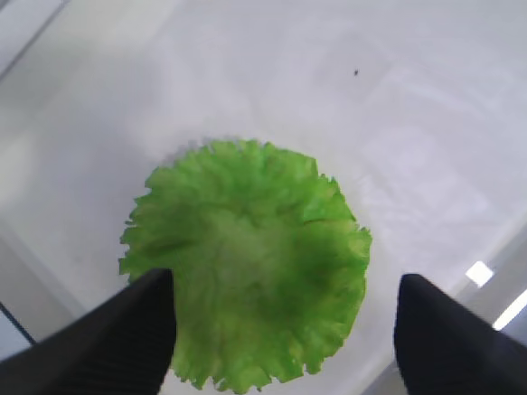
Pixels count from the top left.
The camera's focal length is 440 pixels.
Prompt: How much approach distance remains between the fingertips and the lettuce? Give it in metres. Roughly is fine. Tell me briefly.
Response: About 0.08 metres, forward only.

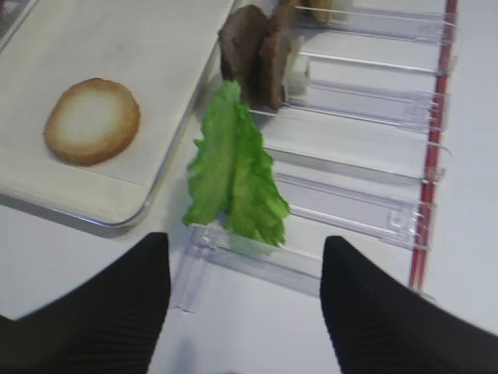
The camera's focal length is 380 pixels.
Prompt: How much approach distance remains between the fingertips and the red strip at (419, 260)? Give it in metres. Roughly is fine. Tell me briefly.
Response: About 0.14 metres, forward only.

